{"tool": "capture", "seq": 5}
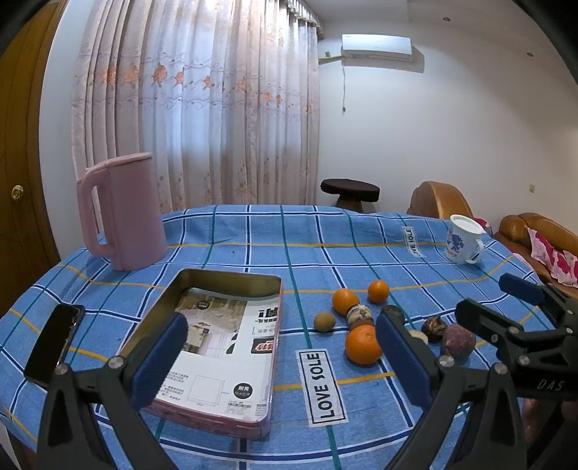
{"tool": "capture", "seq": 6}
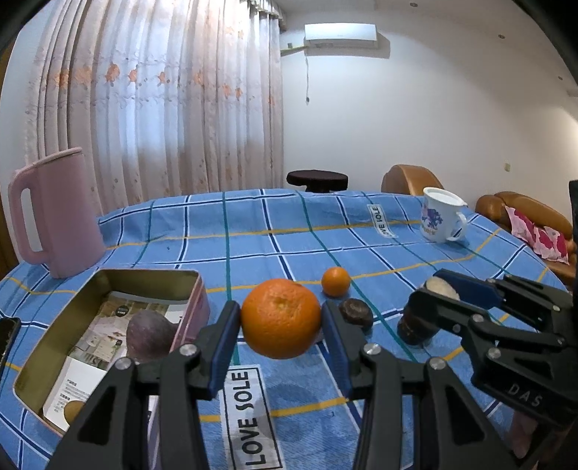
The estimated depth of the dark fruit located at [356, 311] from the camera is 20 centimetres.
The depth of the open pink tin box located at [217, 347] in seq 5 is 23 centimetres.
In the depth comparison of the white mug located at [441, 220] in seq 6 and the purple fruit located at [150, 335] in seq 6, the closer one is the purple fruit.
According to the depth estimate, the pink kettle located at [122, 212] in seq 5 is 32 centimetres from the camera.
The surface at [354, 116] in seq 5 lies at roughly 232 centimetres from the camera.
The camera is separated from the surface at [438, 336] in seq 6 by 19 centimetres.
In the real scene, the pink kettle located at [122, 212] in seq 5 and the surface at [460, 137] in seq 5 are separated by 293 centimetres, point to point.
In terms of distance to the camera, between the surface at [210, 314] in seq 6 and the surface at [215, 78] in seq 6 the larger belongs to the surface at [215, 78] in seq 6.
